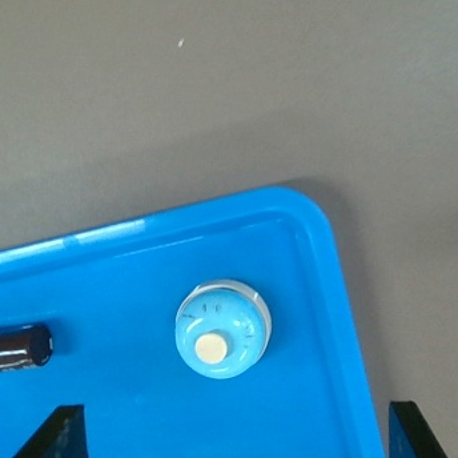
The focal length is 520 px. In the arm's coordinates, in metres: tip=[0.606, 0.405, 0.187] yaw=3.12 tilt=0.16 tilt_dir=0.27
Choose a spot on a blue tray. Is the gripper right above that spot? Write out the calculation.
Blue tray: pixel (265, 454)
Going straight down, the gripper lands at: (295, 268)
Offset right in the picture ≈ -0.022 m
Offset up in the picture ≈ -0.143 m
Picture right, in the arm's axes = (cos(yaw), sin(yaw)) = (cos(3.12), sin(3.12)) = (-1.000, 0.022)
Picture up, in the arm's axes = (-sin(yaw), cos(yaw)) = (-0.022, -1.000)
Move = offset right × picture right + offset up × picture up = -0.022 × (-1.000, 0.022) + (-0.143) × (-0.022, -1.000) = (0.025, 0.143) m
Goal = tip + move = (0.606, 0.405) + (0.025, 0.143) = (0.631, 0.548) m
Length of the move = √(0.025² + 0.143²) = 0.145 m
Lined up (within 0.02 m)? 0.145 ≥ 0.02, so no
